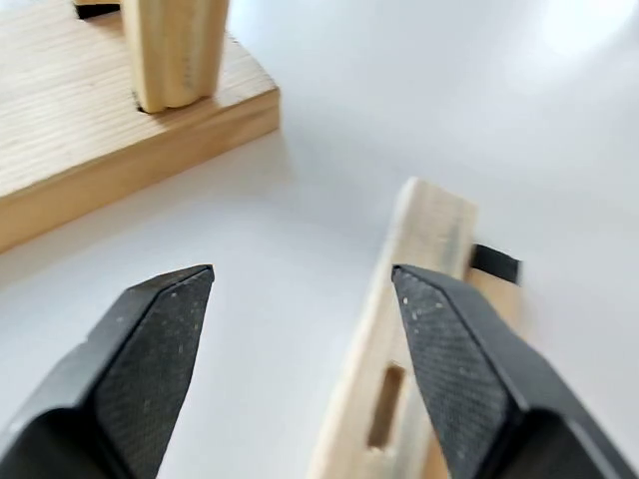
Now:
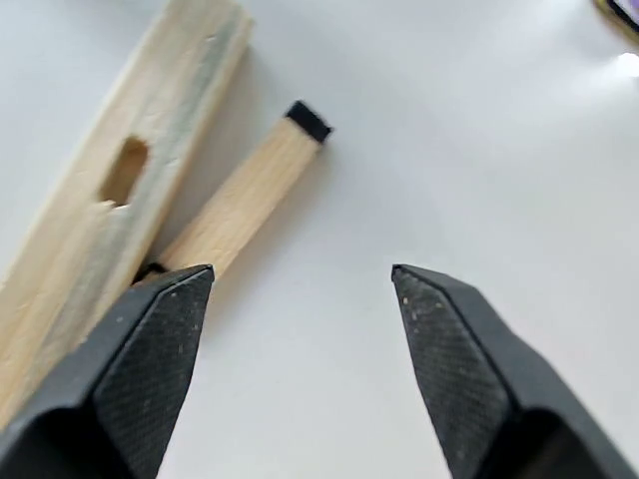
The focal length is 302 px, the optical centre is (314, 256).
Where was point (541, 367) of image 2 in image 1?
on the gripper
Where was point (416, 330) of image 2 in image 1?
on the gripper
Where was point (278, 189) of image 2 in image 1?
hidden
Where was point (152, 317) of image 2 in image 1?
on the gripper
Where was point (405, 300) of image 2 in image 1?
on the gripper
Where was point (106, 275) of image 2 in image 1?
out of view
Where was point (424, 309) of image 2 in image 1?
on the gripper
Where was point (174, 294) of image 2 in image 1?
on the gripper
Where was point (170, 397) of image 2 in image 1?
on the gripper
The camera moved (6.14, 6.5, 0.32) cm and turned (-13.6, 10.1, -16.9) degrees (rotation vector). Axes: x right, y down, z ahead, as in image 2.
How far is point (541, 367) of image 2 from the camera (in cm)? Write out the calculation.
Same point in image 1: it moves with the camera, so can't triangulate
Depth by eye ≈ 5.4 cm
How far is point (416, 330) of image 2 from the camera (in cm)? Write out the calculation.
Same point in image 1: it moves with the camera, so can't triangulate
Depth by eye ≈ 8.3 cm
